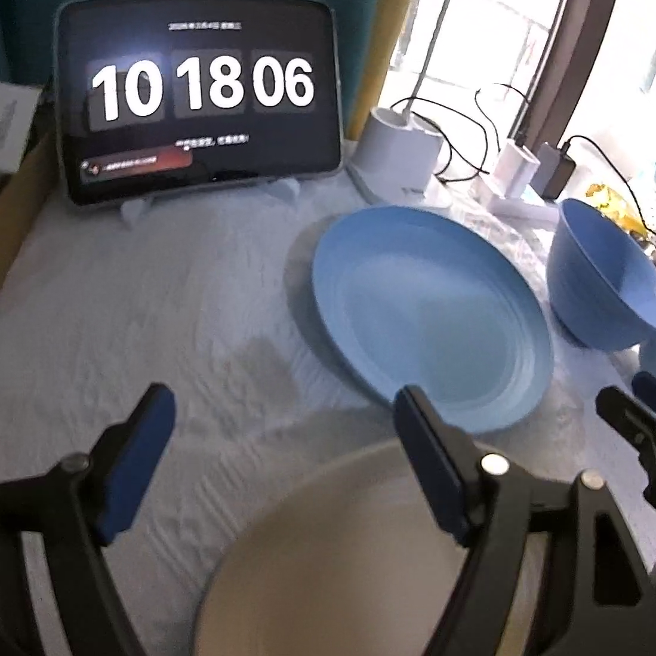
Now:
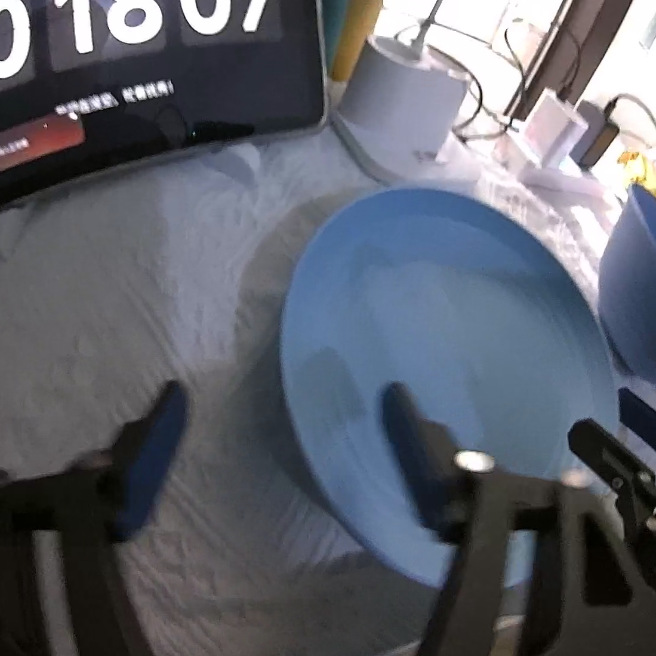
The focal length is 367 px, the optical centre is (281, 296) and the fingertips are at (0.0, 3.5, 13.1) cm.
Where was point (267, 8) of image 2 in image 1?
[305, 92]
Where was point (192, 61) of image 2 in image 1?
[259, 123]
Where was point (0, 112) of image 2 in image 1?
[138, 137]
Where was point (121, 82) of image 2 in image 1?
[217, 131]
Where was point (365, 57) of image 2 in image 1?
[369, 122]
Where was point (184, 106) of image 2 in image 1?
[253, 151]
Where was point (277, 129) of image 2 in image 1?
[310, 171]
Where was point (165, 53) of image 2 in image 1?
[243, 116]
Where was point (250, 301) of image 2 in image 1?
[290, 267]
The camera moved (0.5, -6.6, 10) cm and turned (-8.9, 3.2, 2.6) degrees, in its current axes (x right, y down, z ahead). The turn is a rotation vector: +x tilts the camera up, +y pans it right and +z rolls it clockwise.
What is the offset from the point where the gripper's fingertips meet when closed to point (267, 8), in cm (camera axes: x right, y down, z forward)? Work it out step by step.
In image 1: (305, 92)
Lens distortion: too large to triangulate
Depth ≈ 15.7 cm
Right of the camera ≈ -0.7 cm
Down from the camera ≈ -16.0 cm
From the fingertips = (right, down, depth) - fingertips = (-0.7, -16.0, 15.7) - (0.0, 3.5, 13.1) = (-0.7, -19.5, 2.6) cm
Is that point where the fingertips would close? no
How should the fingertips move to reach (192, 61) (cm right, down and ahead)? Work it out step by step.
In image 1: (259, 123)
Lens distortion: too large to triangulate
Depth ≈ 15.6 cm
Right of the camera ≈ -4.5 cm
Down from the camera ≈ -12.1 cm
From the fingertips = (right, down, depth) - fingertips = (-4.5, -12.1, 15.6) - (0.0, 3.5, 13.1) = (-4.5, -15.6, 2.5) cm
Is that point where the fingertips would close? no
